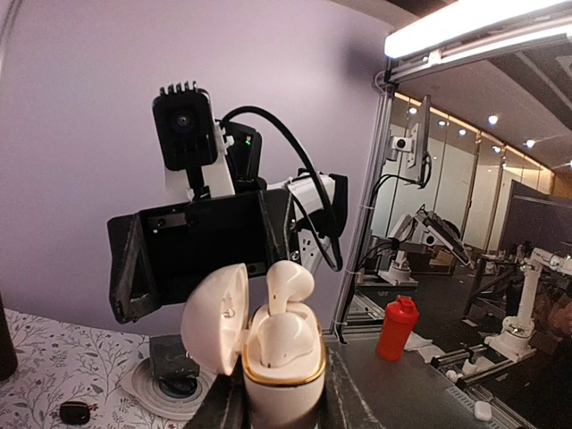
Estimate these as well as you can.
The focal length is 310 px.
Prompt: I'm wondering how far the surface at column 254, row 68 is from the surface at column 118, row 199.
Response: around 43.8 centimeters

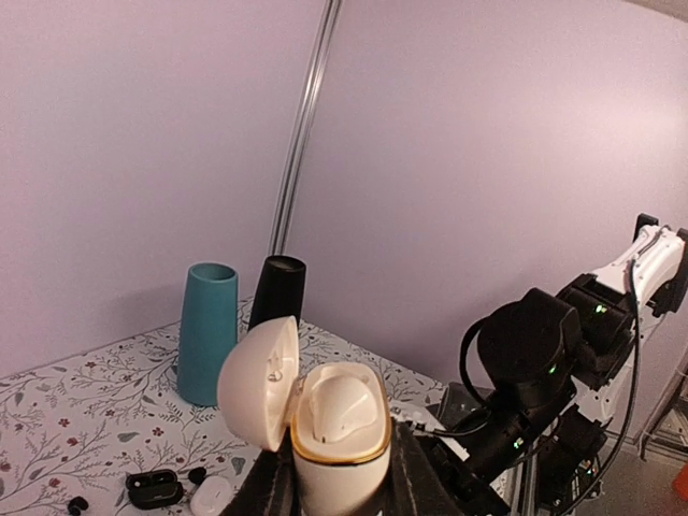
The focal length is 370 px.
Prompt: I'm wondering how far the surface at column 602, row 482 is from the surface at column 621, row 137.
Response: around 65.7 centimeters

